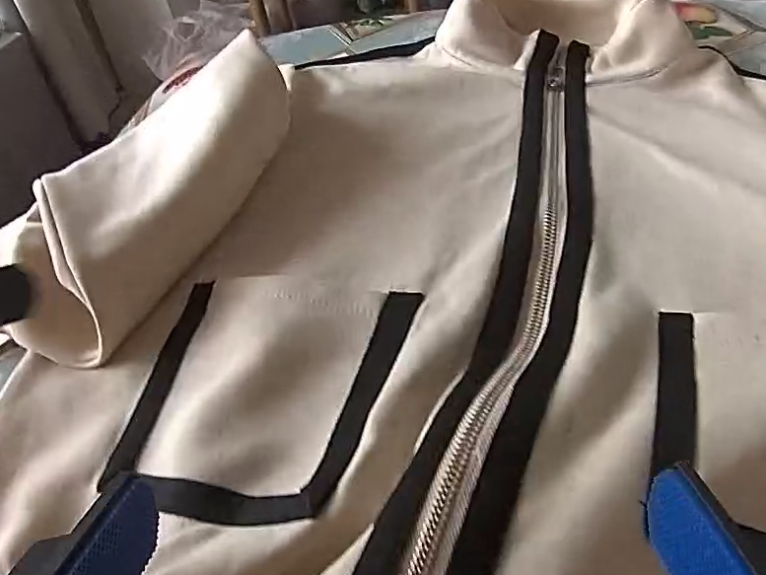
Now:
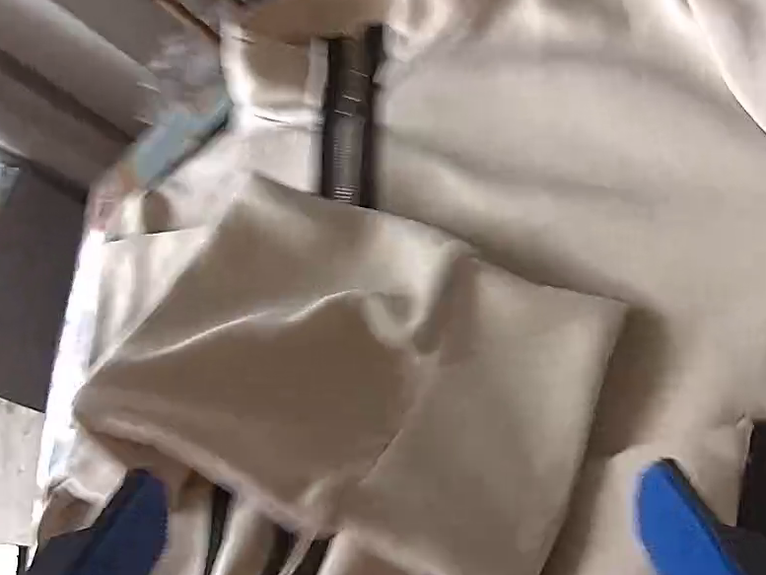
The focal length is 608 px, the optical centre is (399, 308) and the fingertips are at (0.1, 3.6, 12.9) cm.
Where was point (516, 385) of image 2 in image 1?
[725, 266]
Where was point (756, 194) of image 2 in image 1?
out of view
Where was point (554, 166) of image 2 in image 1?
[736, 171]
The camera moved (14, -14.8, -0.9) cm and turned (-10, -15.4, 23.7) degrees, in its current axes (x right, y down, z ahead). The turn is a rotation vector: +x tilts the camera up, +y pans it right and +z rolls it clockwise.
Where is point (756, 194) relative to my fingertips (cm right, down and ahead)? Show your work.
In image 1: out of view, so can't triangulate
Estimated depth ≈ 16.3 cm
Right of the camera ≈ 11.1 cm
Down from the camera ≈ -3.5 cm
From the fingertips = (right, down, depth) − fingertips = (11.1, -3.5, 16.3) − (0.1, 3.6, 12.9) = (11.0, -7.1, 3.4) cm
Would closing now pinch that exact spot? no
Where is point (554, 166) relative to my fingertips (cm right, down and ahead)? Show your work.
In image 1: (736, 171)
Lens distortion: too large to triangulate
Estimated depth ≈ 21.7 cm
Right of the camera ≈ 5.8 cm
Down from the camera ≈ -5.3 cm
From the fingertips = (right, down, depth) − fingertips = (5.8, -5.3, 21.7) − (0.1, 3.6, 12.9) = (5.7, -8.9, 8.8) cm
Would closing now pinch that exact spot? no
